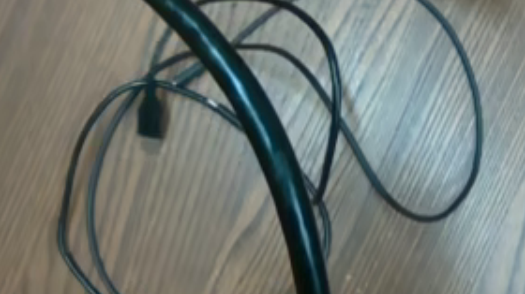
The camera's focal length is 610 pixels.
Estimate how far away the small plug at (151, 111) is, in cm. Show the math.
Actual size ≈ 3.6 cm
Endpoints: (151, 85), (151, 137)
Size in the image = 137 − 85 = 52 px
Distance from the camera = focal length × actual size ÷ size in the image = 610 × 3.6 ÷ 52 = 42.2 cm
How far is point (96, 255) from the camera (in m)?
0.417
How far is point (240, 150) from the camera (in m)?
0.413
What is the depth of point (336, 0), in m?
0.414
